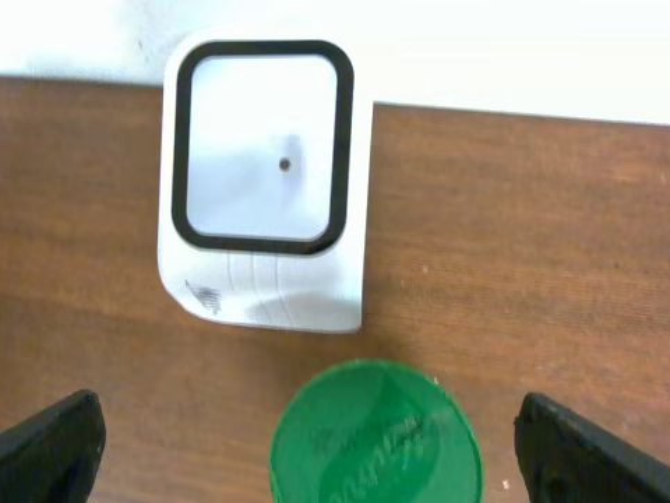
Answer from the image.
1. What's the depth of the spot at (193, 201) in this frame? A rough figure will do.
about 19cm
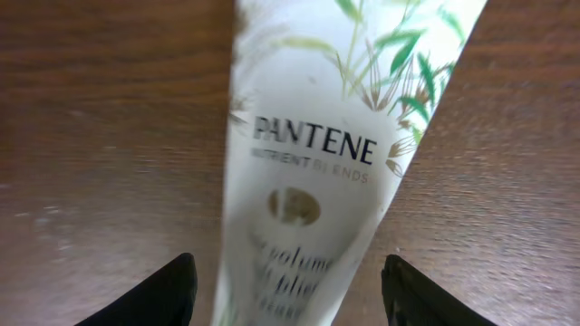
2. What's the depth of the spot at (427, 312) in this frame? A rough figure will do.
about 6cm
